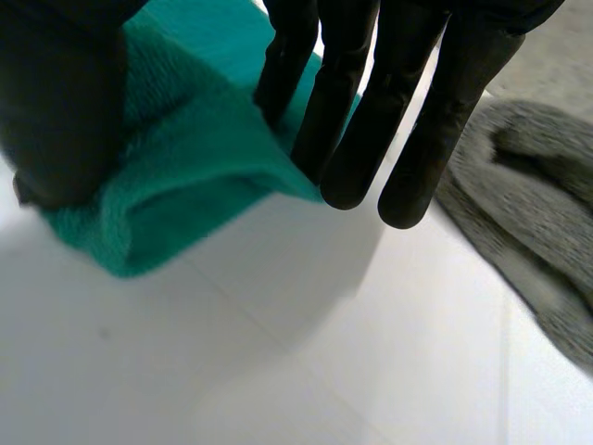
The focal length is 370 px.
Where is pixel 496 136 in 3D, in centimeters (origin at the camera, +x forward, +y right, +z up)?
(17.2, 9.6, 3.9)

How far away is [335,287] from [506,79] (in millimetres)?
518

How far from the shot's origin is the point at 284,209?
143 mm

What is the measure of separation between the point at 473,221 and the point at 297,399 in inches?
5.40

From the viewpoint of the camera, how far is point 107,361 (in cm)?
8.8

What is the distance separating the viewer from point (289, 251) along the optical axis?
0.435ft

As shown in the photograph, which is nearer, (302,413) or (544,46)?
(302,413)

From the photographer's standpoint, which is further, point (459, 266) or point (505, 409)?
point (459, 266)

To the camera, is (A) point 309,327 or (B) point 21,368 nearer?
(B) point 21,368

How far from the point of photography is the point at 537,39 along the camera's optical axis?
0.47 metres

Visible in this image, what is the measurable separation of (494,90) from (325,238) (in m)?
0.50

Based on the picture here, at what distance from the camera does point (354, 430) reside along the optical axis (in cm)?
10.6

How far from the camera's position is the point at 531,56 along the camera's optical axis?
483 millimetres

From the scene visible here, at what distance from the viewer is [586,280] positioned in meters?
0.17

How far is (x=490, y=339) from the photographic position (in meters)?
0.16

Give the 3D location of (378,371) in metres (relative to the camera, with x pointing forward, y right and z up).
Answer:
(0.122, 0.029, -0.051)

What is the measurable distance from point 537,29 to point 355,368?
54.4 centimetres
